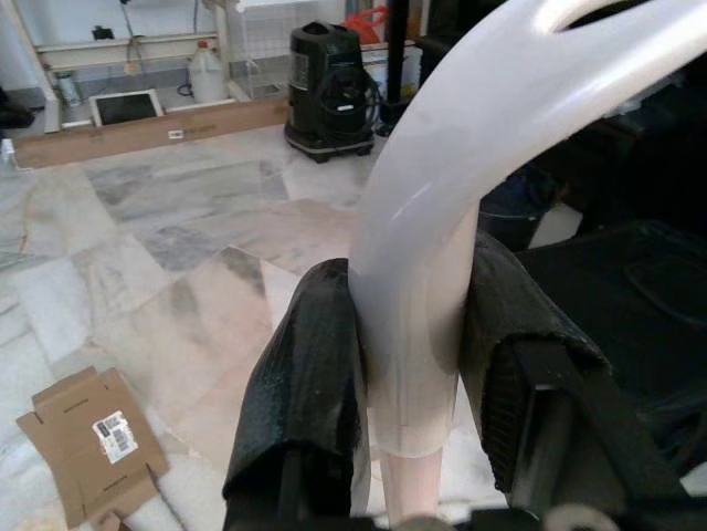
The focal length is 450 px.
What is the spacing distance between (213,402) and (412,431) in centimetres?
83.7

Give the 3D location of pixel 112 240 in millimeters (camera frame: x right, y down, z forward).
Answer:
(-644, -53, 1189)

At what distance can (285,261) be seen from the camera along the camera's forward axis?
3.778 ft

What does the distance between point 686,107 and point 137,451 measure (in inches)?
47.08

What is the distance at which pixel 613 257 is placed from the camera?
872 millimetres

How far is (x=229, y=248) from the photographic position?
118.2cm

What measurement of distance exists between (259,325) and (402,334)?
3.120 feet

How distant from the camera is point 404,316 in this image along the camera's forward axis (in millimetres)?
69

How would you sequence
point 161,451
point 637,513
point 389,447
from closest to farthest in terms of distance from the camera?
point 637,513, point 389,447, point 161,451

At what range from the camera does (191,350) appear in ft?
3.070

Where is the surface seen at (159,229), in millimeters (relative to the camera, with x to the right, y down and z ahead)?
(-536, -85, 1233)

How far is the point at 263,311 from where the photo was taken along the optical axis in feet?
3.343

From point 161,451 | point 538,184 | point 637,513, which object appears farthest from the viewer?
point 538,184

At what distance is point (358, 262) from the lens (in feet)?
0.236

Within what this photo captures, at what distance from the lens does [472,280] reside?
2.86 inches

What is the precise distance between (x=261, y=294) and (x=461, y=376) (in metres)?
0.999

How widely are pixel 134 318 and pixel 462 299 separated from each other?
105.8cm

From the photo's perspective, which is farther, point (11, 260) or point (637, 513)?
point (11, 260)

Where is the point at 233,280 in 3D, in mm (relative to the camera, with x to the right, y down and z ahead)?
(-293, 49, 1093)

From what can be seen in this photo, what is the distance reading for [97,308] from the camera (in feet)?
3.316

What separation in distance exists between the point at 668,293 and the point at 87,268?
4.148 ft

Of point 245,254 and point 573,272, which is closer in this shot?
point 573,272

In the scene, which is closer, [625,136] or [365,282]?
[365,282]
